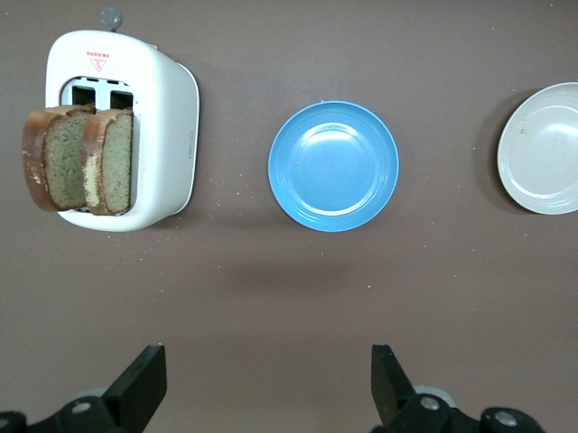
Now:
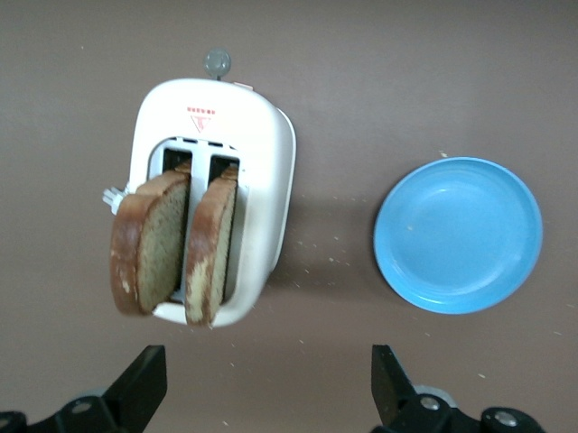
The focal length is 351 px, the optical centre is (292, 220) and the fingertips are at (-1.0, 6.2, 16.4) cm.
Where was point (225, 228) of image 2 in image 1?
[121, 144]
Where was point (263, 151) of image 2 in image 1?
[150, 85]
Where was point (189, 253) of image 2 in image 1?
[82, 150]
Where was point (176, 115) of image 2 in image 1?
[78, 58]
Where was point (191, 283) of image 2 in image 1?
[86, 172]
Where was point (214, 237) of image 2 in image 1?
[100, 138]
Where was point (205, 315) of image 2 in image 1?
[100, 200]
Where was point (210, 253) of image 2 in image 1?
[98, 149]
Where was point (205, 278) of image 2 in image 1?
[96, 168]
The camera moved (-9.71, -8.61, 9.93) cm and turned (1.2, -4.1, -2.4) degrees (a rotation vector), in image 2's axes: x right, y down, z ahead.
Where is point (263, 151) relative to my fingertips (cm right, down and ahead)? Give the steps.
In image 1: (150, 85)
Lens distortion: small
Without the rotation = (150, 85) rotated by (-1.2, 4.1, 2.4) degrees = (185, 92)
Shift in x = 185 − 263 = -78 px
Pixels from centre = 185 − 292 = -107 px
Depth = (focal length × move right − pixels from centre × move ahead) / shift = (351 × (-9.71) − (-107) × 9.93) / (-78) = (-3408.21 − (-1062.51)) / (-78) = -2345.7 / (-78) = 30.1 cm
Right of the camera = (x − centre x) × depth / focal length = (263 − 292) × 30.1 / 351 = -2.5 cm
Down from the camera = (y − centre y) × depth / focal length = (151 − 220) × 30.1 / 351 = -5.9 cm
Offset = (right, down, depth) − fingertips = (-2.5, -5.9, 30.1) − (-1.0, 6.2, 16.4) = (-1.5, -12.1, 13.7) cm
Would the fingertips close on that exact spot? no
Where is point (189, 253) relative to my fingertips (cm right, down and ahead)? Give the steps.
In image 1: (82, 150)
Lens distortion: small
Without the rotation = (82, 150) rotated by (-1.2, 4.1, 2.4) degrees = (118, 152)
Shift in y = 152 − 253 = -101 px
Pixels from centre = 152 − 220 = -68 px
Depth = (focal length × move down − pixels from centre × move ahead) / shift = (351 × (-8.61) − (-68) × 9.93) / (-101) = (-3022.11 − (-675.24)) / (-101) = -2346.87 / (-101) = 23.2 cm
Right of the camera = (x − centre x) × depth / focal length = (189 − 292) × 23.2 / 351 = -6.8 cm
Down from the camera = (y − centre y) × depth / focal length = (253 − 220) × 23.2 / 351 = 2.2 cm
Offset = (right, down, depth) − fingertips = (-6.8, 2.2, 23.2) − (-1.0, 6.2, 16.4) = (-5.8, -4.0, 6.8) cm
Would the fingertips close on that exact spot? no
